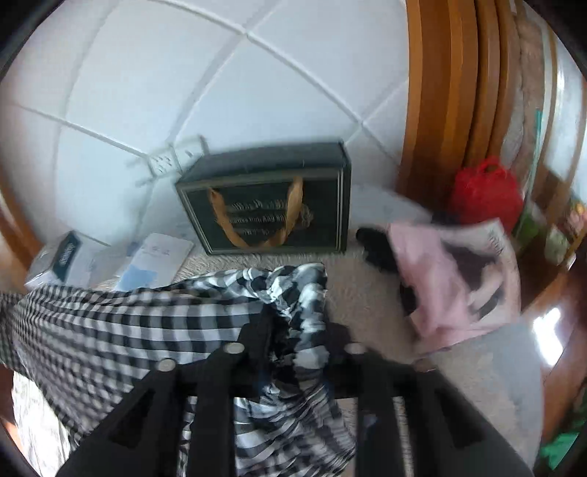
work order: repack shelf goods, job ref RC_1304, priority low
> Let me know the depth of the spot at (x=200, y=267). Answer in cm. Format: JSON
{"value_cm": 42.5}
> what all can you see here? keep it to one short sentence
there's a black and white checked cloth, a dark box with a ribbon handle, a pink bag or cloth, something red, a brown curtain and a pale wall.
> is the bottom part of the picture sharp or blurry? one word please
blurry
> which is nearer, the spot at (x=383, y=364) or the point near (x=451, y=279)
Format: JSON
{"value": "spot at (x=383, y=364)"}
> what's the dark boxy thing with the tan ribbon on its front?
a dark gift bag or box
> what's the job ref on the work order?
the job ref is RC_1304.
